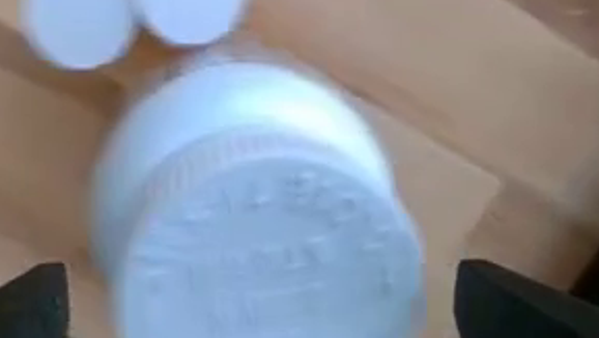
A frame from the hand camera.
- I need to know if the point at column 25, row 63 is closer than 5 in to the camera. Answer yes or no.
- No.
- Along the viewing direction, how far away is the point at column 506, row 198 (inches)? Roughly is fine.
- 10 in.
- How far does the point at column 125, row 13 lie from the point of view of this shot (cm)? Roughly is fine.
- 16 cm.
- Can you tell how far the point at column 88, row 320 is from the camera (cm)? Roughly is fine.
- 24 cm.
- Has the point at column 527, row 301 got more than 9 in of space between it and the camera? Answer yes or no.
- No.
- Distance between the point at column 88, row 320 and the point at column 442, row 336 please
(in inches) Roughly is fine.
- 5 in.
